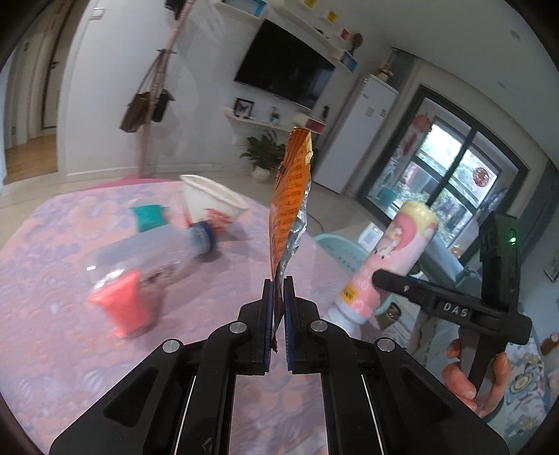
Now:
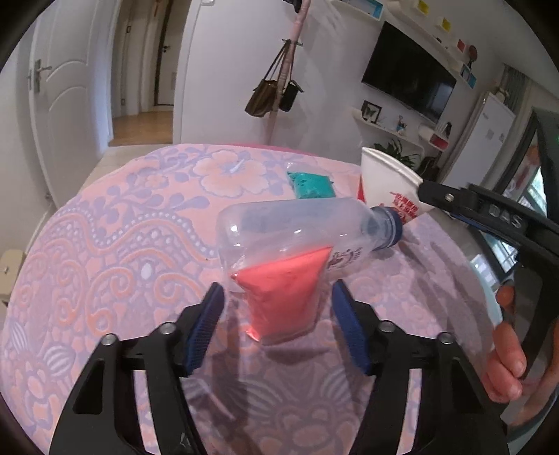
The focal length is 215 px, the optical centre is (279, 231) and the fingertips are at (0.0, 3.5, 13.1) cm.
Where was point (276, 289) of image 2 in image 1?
[113, 305]
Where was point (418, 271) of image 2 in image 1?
[247, 264]
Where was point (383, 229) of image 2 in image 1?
[197, 242]
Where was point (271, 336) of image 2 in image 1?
[130, 333]
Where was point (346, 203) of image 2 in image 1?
[160, 231]
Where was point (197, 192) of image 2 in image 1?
[72, 240]
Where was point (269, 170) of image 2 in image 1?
[120, 206]
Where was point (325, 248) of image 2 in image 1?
[134, 272]
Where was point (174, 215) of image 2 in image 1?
[61, 263]
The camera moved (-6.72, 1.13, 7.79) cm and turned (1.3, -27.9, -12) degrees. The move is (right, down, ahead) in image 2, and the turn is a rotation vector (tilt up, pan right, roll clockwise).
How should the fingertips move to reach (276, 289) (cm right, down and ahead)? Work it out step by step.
Match in image 1: (113, 305)
Lens distortion: too large to triangulate
Estimated depth ~ 9.9 cm
Right of the camera ~ -0.2 cm
Down from the camera ~ 2.8 cm
Offset = (right, down, depth) - fingertips = (-0.2, 2.8, 9.9) - (0.0, 3.5, 13.1) = (-0.2, -0.7, -3.2) cm
Would the fingertips close on that exact spot? maybe
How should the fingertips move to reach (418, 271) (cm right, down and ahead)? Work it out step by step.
Match in image 1: (247, 264)
Lens distortion: too large to triangulate
Estimated depth ~ 20.3 cm
Right of the camera ~ 15.7 cm
Down from the camera ~ 4.6 cm
Offset = (right, down, depth) - fingertips = (15.7, 4.6, 20.3) - (0.0, 3.5, 13.1) = (15.7, 1.1, 7.2) cm
Would the fingertips close on that exact spot? no
